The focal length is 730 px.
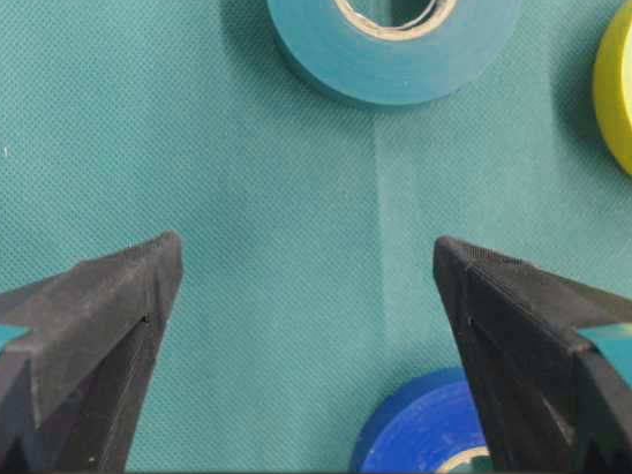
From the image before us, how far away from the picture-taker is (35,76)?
0.212m

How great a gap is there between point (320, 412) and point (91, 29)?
13.3cm

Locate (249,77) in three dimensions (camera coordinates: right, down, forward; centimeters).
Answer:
(-2.0, -4.8, 21.8)

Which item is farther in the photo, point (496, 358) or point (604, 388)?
point (496, 358)

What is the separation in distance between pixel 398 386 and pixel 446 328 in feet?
0.076

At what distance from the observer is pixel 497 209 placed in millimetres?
226

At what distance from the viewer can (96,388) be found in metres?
0.130

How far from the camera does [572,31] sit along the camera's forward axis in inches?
8.93

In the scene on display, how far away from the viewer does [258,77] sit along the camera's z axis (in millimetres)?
218

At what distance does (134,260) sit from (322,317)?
0.089 m

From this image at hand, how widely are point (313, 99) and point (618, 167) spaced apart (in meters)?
0.097

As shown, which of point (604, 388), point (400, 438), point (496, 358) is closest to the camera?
point (604, 388)

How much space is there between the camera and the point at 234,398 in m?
0.219

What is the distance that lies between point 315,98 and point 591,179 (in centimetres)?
8.8

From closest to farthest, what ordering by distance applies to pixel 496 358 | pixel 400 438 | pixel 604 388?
pixel 604 388 → pixel 496 358 → pixel 400 438

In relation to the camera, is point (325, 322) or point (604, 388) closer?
point (604, 388)

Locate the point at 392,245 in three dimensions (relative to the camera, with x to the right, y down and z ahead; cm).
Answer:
(2.3, 0.2, 22.3)

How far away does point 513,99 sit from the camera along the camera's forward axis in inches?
8.87

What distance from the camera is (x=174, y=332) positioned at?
217 millimetres

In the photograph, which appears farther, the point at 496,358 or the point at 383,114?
the point at 383,114

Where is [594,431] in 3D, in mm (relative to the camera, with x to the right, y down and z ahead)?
(33, 23, 88)

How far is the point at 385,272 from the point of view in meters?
0.223

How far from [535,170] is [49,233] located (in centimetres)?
14.7
